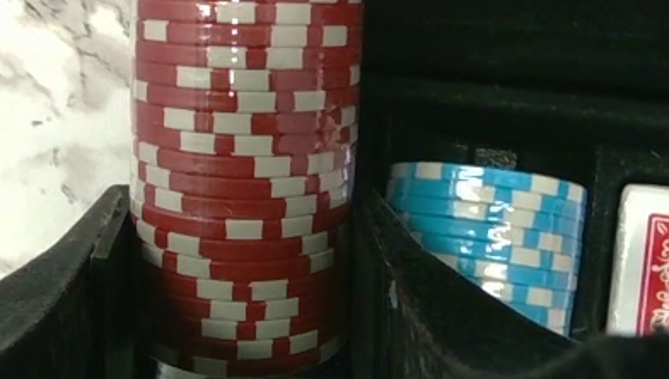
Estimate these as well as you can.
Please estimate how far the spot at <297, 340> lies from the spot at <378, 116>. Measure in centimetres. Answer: 6.0
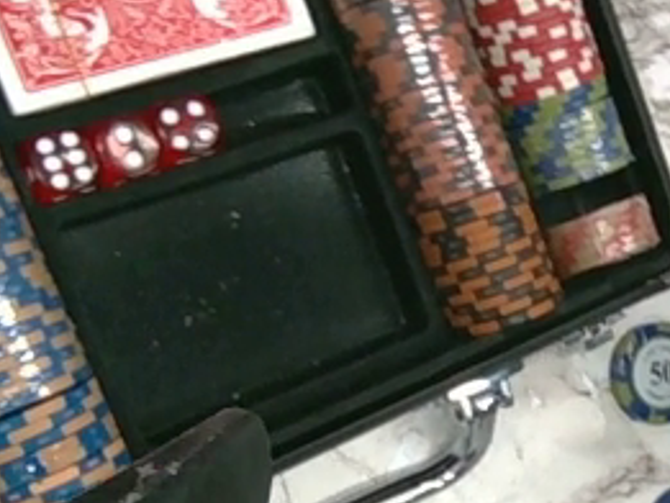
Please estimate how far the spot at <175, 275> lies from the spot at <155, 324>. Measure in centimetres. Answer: 1.6
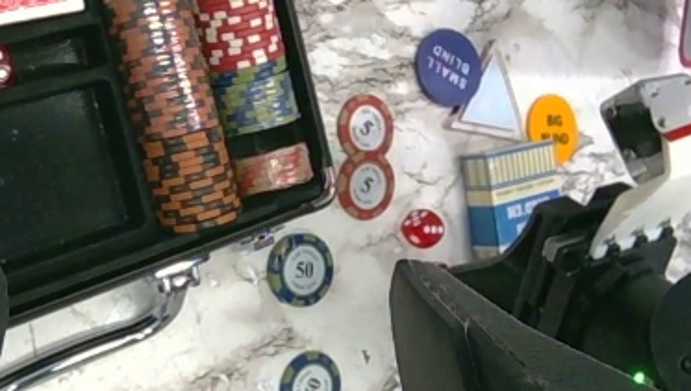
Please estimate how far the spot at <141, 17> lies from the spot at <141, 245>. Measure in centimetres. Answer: 9.8
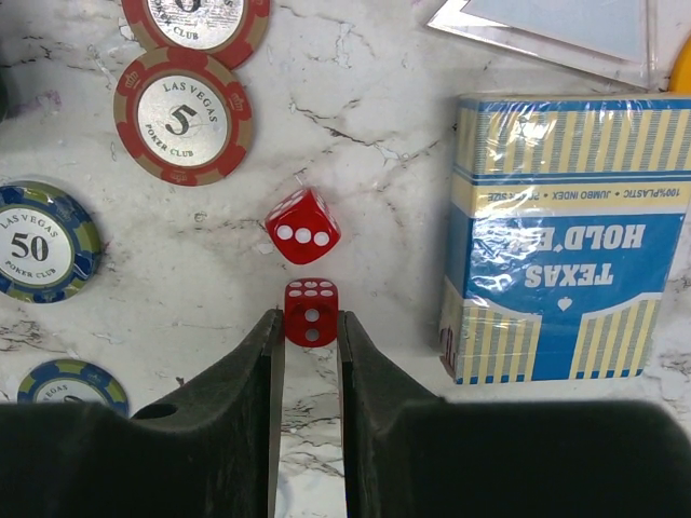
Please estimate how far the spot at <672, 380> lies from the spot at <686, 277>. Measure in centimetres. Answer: 4.6
